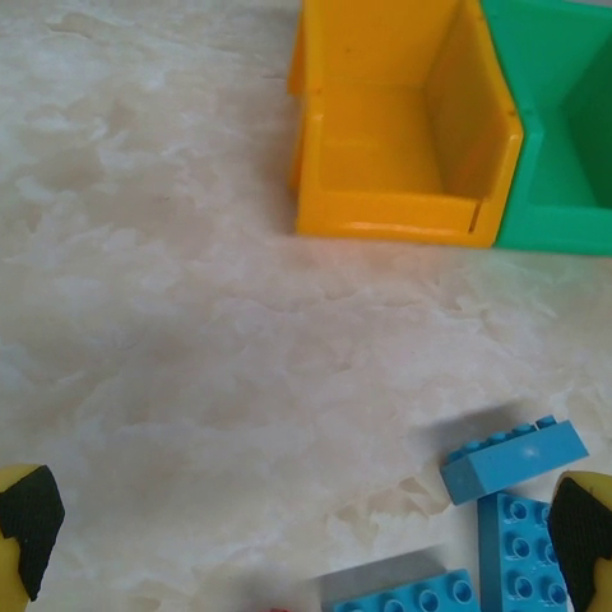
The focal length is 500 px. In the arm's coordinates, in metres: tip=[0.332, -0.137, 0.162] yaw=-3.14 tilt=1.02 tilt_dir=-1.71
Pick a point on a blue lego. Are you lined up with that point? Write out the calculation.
Blue lego: at (501, 462)
Where the gripper would land if lowered vertically: (222, 563)
Offset right in the picture ≈ 0.123 m
Offset up in the picture ≈ 0.044 m
Picture right, in the arm's axes = (cos(yaw), sin(yaw)) = (cos(-3.14), sin(-3.14)) = (-1.000, -0.002)
Picture up, in the arm's axes = (-sin(yaw), cos(yaw)) = (0.002, -1.000)
Move = offset right · picture right + offset up · picture up = 0.123 · (-1.000, -0.002) + 0.044 · (0.002, -1.000) = (-0.123, -0.044) m
Target = tip + move = (0.332, -0.137) + (-0.123, -0.044) = (0.209, -0.181) m
Distance to move = √((-0.123)² + (-0.044)²) = 0.131 m
Lined up (within 0.02 m)? 0.131 ≥ 0.02, so no
